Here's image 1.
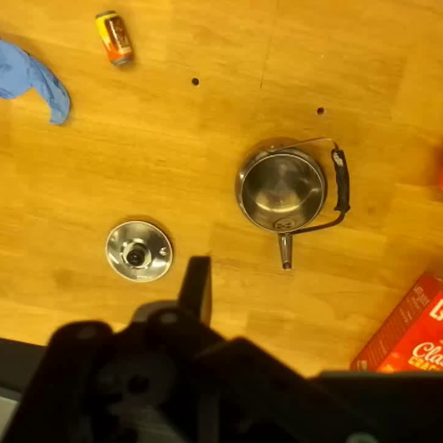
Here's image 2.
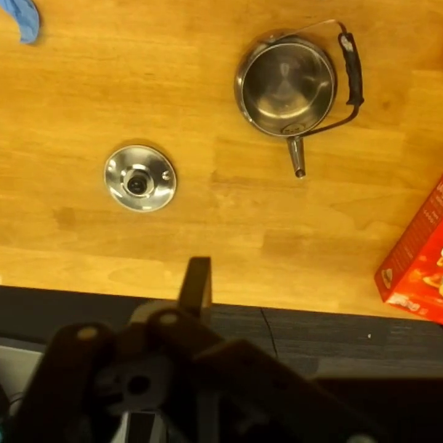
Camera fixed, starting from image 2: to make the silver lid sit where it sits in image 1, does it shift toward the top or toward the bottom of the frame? toward the bottom
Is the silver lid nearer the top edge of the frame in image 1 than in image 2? no
